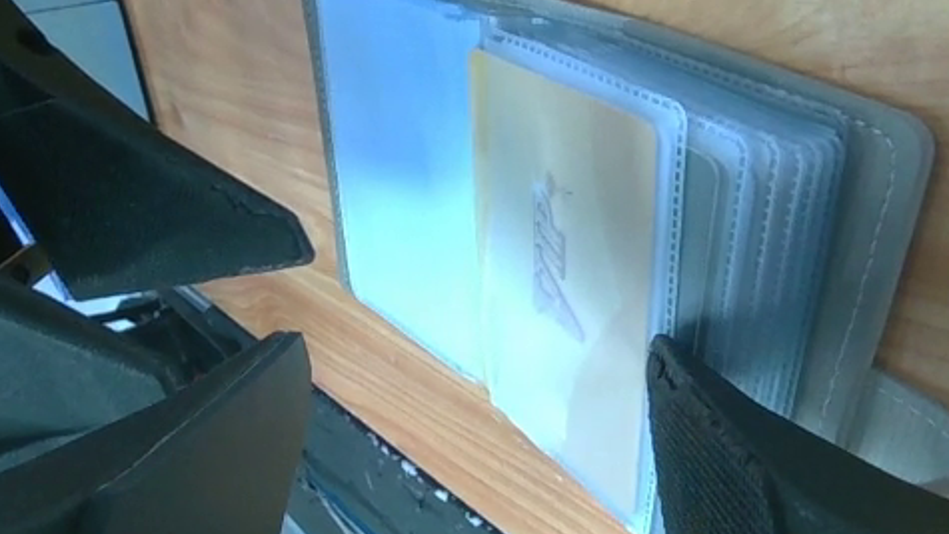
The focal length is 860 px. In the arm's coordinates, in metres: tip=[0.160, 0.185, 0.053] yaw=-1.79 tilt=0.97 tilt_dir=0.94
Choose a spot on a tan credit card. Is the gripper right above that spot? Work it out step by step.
Tan credit card: at (566, 153)
Where the gripper would land: (580, 302)
Offset right in the picture ≈ -0.005 m
Offset up in the picture ≈ 0.029 m
Picture right, in the arm's axes = (cos(yaw), sin(yaw)) = (cos(-1.79), sin(-1.79)) = (-0.217, -0.976)
Picture up, in the arm's axes = (-sin(yaw), cos(yaw)) = (0.976, -0.217)
Move = offset right · picture right + offset up · picture up = -0.005 · (-0.217, -0.976) + 0.029 · (0.976, -0.217) = (0.029, -0.001) m
Goal = tip + move = (0.160, 0.185) + (0.029, -0.001) = (0.189, 0.184) m
Distance to move = √(0.029² + (-0.001)²) = 0.029 m
Lined up (within 0.02 m)? 0.029 ≥ 0.02, so no
